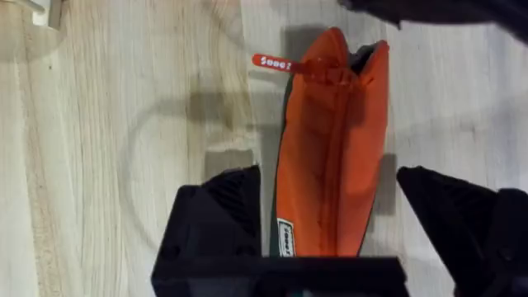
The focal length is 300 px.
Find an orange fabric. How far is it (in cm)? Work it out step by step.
Pixel: (331, 153)
Endpoints: (281, 141), (381, 155)
Size in the image = √((381 - 281)² + (155 - 141)²) = 101 px
True size ≈ 7.4 cm
Depth = focal length · true size / size in the image = 300 · 7.4 / 101 = 22.0 cm
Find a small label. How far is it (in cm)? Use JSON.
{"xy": [286, 242], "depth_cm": 22.6}
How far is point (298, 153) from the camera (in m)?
0.222
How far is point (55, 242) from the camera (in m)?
0.300
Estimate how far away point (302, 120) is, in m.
0.222
